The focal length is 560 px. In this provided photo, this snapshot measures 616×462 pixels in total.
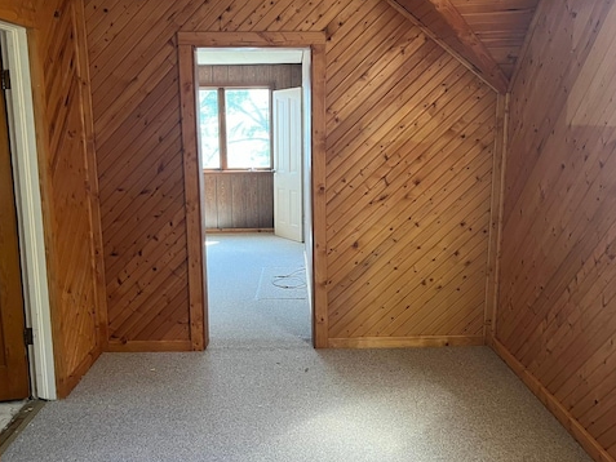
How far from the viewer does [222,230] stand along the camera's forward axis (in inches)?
337

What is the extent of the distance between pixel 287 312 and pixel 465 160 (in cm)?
198

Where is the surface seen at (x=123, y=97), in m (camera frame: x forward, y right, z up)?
(3.66, -1.22, 0.88)

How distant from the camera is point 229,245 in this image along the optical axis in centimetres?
762

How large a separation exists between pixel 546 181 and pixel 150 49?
2559mm

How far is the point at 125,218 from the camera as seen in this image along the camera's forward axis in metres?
3.80

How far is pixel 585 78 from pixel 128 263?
9.76 feet

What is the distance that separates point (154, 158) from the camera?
3740mm

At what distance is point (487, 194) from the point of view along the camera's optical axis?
12.6ft

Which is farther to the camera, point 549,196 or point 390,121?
point 390,121

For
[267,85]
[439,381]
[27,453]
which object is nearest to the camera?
[27,453]

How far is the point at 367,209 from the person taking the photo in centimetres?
385

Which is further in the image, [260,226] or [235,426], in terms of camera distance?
[260,226]

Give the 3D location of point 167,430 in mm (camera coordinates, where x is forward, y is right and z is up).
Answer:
(2904, -733, -1038)

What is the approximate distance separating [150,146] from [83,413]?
171 centimetres

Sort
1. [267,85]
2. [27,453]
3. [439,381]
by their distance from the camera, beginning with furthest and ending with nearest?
[267,85], [439,381], [27,453]

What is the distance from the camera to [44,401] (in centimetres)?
319

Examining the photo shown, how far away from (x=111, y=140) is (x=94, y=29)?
0.71 meters

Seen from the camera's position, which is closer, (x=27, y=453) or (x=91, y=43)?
(x=27, y=453)

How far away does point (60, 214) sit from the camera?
3.24 m

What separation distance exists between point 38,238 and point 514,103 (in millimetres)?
2945

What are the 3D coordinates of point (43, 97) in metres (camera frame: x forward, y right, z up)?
(3.04, -1.45, 0.73)

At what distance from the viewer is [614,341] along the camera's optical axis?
8.19 feet
